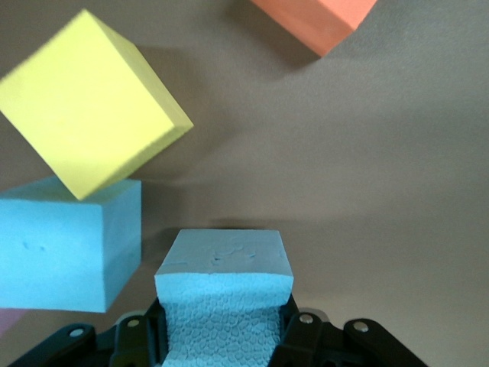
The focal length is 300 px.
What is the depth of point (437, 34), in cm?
18.2
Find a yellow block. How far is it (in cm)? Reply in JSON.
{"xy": [85, 99], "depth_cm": 13.1}
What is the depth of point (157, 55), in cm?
17.9
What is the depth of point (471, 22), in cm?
18.1
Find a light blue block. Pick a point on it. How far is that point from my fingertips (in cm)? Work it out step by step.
Where the fingertips would meet: pixel (226, 292), depth: about 16.4 cm
Light blue block: pixel (225, 280), depth: about 12.3 cm
Ahead = object depth - fingertip depth = 12.3 - 16.4 = -4.1 cm
Right of the fingertips: about 0.2 cm
Down from the fingertips: about -2.0 cm
Straight-line distance = sqrt(ahead^2 + right^2 + down^2) = sqrt((-4.1)^2 + 0.2^2 + (-2.0)^2) = 4.6 cm
